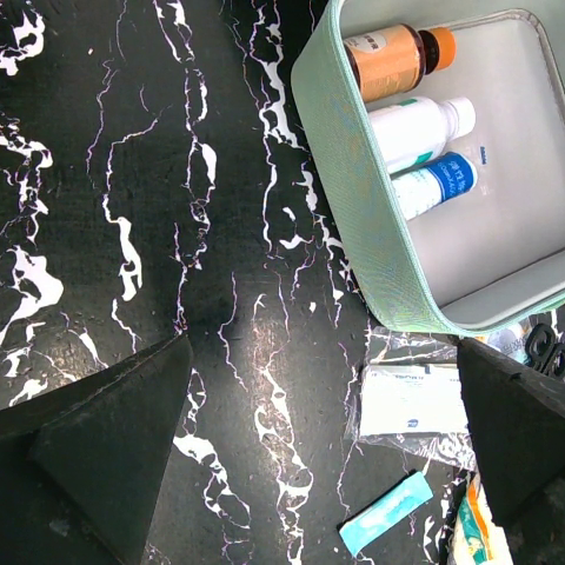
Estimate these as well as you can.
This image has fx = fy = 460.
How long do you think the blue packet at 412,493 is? ~7.7 cm
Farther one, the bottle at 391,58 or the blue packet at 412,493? the blue packet
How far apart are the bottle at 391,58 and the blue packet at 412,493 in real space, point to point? ~31.2 cm
